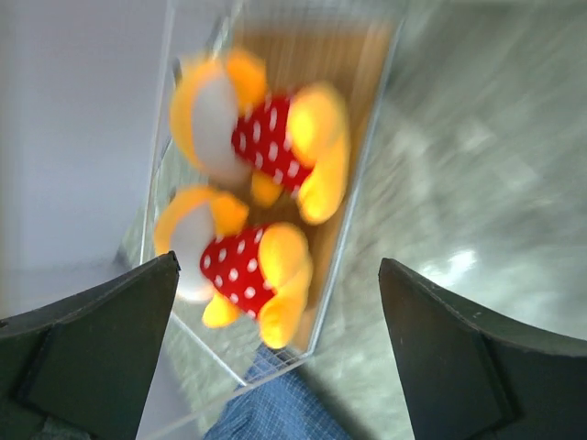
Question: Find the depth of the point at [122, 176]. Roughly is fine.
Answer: 52 cm

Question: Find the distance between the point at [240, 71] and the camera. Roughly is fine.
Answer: 27 cm

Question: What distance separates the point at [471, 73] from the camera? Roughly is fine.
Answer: 25 cm

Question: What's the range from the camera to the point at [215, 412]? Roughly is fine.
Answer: 47 cm

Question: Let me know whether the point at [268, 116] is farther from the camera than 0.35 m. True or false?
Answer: False

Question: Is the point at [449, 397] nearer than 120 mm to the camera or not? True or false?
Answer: True

